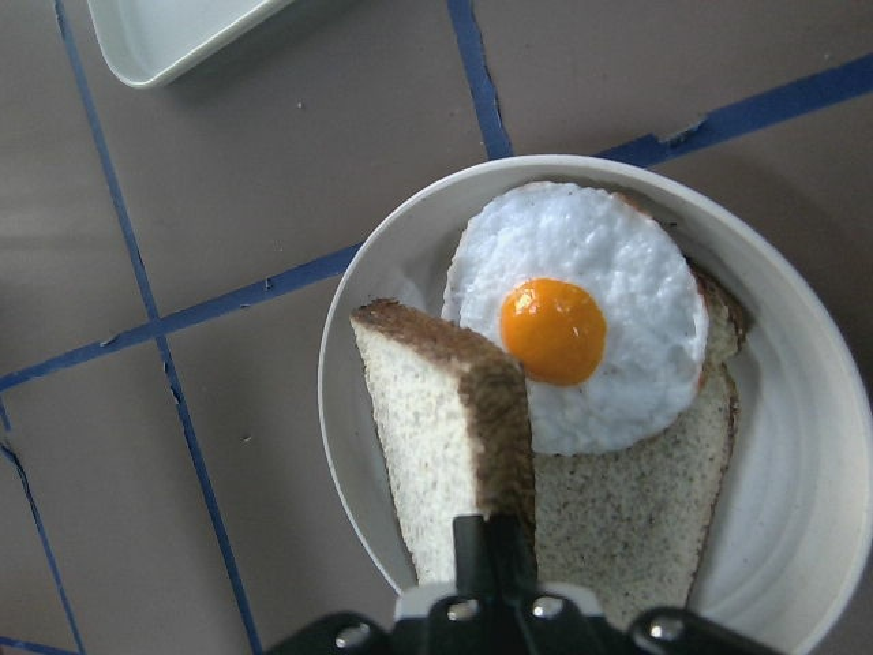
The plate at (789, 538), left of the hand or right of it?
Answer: Going by the photo, right.
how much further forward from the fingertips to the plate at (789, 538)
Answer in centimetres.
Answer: About 4.0 cm.
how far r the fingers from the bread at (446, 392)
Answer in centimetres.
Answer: 4.3 cm away.
